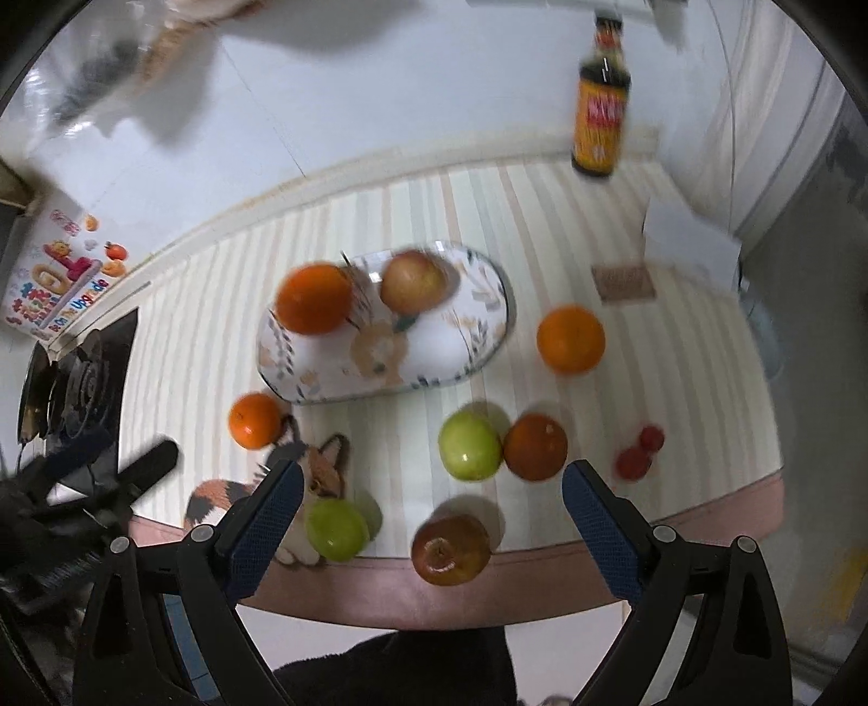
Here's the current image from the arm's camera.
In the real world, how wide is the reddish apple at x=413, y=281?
6.3 cm
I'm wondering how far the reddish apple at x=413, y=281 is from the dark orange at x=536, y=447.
17.6 cm
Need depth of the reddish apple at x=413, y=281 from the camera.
29.5 cm
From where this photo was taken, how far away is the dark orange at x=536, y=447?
24.4 cm
